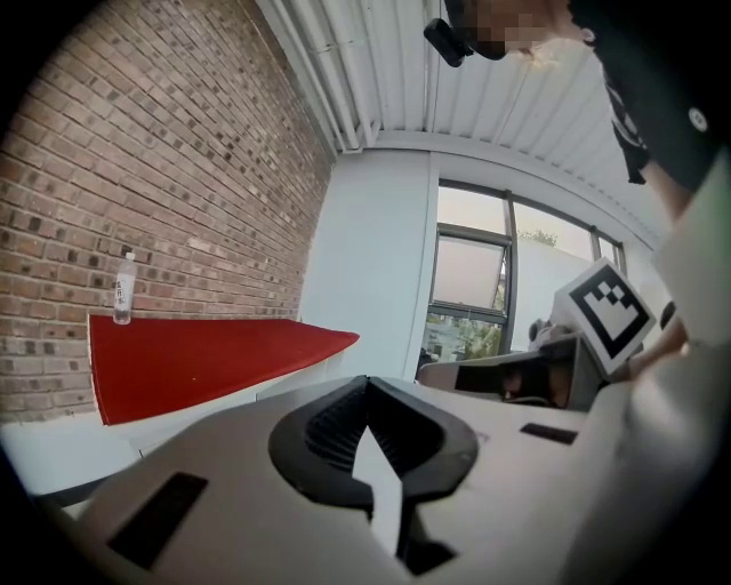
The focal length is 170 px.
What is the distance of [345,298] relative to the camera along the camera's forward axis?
4.863 feet

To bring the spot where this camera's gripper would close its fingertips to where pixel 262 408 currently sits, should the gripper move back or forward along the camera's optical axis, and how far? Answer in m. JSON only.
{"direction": "back", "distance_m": 0.047}

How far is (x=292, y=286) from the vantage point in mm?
1425

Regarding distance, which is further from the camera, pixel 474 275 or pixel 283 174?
pixel 474 275

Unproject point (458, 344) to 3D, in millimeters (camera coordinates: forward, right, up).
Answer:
(1558, 949, -517)

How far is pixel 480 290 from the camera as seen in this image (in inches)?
63.90

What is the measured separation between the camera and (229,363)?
0.351 m

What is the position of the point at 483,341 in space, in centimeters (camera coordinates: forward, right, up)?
(152.3, 122.8, -49.5)

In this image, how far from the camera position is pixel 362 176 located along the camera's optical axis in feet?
5.324

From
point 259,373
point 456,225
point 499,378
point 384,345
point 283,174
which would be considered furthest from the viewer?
point 456,225

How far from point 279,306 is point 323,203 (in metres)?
1.128

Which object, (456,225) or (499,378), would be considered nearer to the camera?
(499,378)

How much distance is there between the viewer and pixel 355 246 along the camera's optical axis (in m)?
1.526

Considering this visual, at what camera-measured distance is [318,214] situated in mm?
1612

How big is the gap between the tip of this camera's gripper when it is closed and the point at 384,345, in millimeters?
1336

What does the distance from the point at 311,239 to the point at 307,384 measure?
4.120 feet

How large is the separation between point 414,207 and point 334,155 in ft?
3.622

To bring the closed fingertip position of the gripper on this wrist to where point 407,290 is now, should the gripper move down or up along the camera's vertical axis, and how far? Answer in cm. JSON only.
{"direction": "up", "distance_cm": 6.9}

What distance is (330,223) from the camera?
1.604 meters

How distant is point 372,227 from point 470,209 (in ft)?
4.047

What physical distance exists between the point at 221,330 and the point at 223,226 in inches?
20.72

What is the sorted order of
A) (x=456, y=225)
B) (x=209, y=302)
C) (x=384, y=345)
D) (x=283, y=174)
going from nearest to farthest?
(x=209, y=302) → (x=283, y=174) → (x=384, y=345) → (x=456, y=225)

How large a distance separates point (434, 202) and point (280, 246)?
140.9cm

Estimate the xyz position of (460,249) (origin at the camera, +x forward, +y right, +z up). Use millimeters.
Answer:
(1702, 1058, 468)

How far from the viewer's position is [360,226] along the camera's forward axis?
5.065 ft

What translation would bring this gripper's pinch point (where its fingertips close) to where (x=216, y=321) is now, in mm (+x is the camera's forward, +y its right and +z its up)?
(597, -743, -92)

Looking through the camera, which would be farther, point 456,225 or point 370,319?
point 456,225
